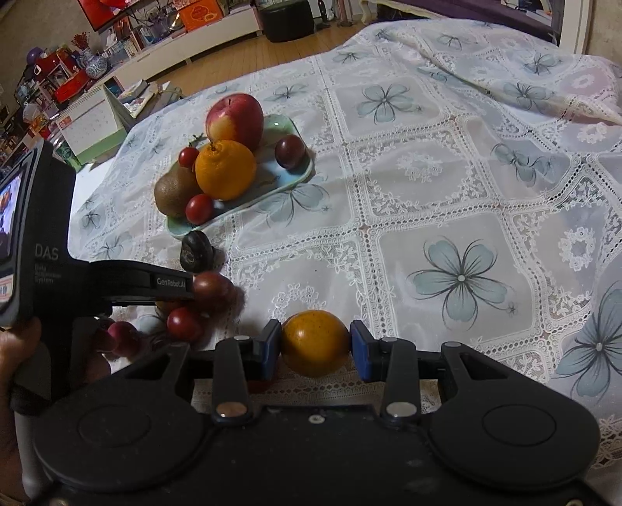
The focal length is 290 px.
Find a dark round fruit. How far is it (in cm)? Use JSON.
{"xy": [290, 150], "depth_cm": 30.6}
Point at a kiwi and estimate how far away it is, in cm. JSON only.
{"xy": [175, 187], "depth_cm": 30.2}
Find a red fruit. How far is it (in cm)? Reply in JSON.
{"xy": [199, 208], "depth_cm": 29.8}
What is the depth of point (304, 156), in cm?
32.3
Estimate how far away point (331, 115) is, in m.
0.348
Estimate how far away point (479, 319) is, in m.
0.185
